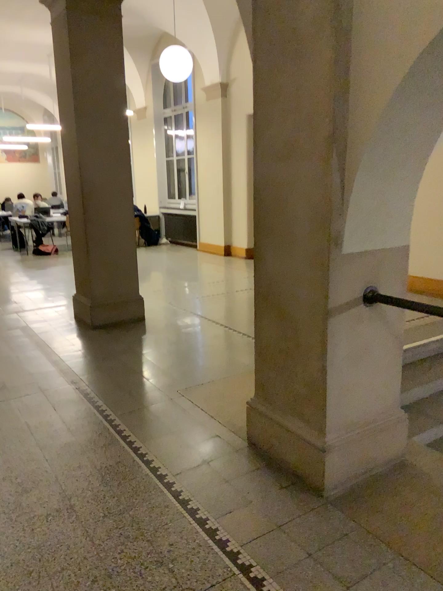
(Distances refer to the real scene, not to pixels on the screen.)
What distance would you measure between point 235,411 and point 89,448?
3.10 ft

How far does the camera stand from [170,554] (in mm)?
1952

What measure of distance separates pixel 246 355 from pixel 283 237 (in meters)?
2.10

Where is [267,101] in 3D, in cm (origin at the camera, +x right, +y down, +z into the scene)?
(22, -87, 228)

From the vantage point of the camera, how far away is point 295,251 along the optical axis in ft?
7.50

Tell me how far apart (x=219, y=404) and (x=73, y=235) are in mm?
2568

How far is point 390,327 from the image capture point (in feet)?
7.78

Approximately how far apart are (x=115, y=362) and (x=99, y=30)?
10.3 feet

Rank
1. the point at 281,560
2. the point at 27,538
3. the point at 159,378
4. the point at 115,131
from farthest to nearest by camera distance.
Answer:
1. the point at 115,131
2. the point at 159,378
3. the point at 27,538
4. the point at 281,560

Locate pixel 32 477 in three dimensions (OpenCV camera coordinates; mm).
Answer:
(-966, 969, 2512)

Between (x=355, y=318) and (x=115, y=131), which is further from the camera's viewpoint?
(x=115, y=131)

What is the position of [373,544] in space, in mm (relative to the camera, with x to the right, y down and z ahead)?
(626, 1044, 1999)

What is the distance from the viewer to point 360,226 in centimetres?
219

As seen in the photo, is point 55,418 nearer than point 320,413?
No

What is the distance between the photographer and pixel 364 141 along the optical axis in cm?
196

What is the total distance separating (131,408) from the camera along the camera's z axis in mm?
3248

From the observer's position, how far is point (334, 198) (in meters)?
2.07

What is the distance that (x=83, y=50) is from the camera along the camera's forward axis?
182 inches

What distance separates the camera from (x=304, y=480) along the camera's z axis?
240 cm

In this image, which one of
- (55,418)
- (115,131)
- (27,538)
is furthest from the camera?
(115,131)

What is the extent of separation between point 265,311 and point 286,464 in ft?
2.57

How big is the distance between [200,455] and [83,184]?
317cm

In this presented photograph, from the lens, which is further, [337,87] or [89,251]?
[89,251]
